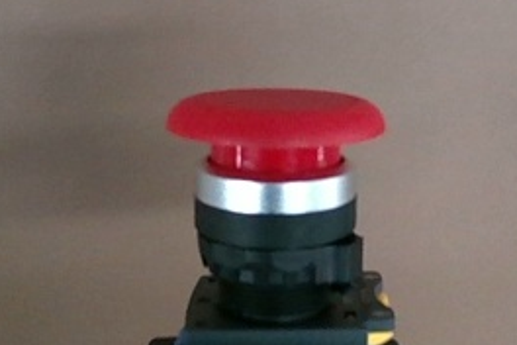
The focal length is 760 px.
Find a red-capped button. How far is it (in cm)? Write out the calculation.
Location: (267, 132)
Edge pixels: (175, 134), (380, 134)
Apparent span = 380 - 175 = 205 px
Physical span ≈ 4.0 cm
Distance from the camera = focal length · physical span / apparent span = 760 · 4.0 / 205 = 14.8 cm
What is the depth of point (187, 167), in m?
0.329
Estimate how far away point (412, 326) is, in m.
0.356
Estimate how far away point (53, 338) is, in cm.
35.1
